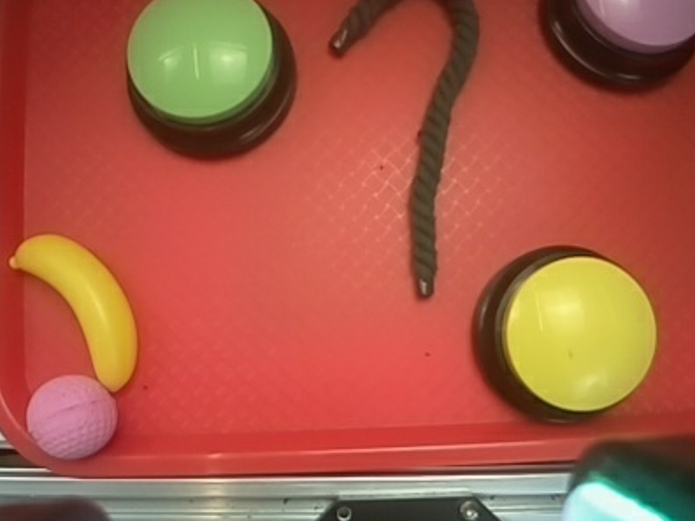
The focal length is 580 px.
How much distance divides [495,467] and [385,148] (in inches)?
6.78

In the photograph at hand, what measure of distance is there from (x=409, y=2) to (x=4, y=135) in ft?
0.74

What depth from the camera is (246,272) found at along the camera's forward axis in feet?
0.97

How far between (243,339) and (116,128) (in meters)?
0.13

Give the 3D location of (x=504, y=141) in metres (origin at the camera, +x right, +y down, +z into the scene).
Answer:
(0.082, -0.063, 0.310)

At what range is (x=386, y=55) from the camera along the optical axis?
0.32 metres

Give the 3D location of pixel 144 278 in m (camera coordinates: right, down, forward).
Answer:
(-0.103, 0.008, 0.295)

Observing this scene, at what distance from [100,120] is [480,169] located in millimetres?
201

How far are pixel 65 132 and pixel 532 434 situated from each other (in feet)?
0.94

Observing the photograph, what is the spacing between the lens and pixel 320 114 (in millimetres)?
311

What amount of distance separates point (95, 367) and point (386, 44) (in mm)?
224

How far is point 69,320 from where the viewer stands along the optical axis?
0.29 m

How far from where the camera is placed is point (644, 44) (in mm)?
286

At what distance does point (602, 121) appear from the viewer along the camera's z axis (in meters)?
0.31

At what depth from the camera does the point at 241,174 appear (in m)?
0.30

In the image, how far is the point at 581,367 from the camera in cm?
26.0

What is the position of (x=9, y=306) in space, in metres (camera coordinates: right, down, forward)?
(-0.170, 0.022, 0.285)

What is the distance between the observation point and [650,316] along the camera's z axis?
0.874ft
